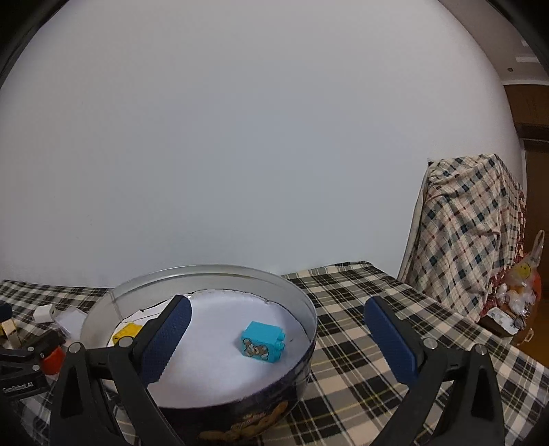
camera to the spot at (173, 83) distance pls
Use inches.
11.5 inches
How far are the spot at (129, 111) and the spot at (408, 225) from each other, in inches?
29.7 inches
Is it the spot at (399, 344) or the spot at (129, 111) that's closer to the camera?
The spot at (399, 344)
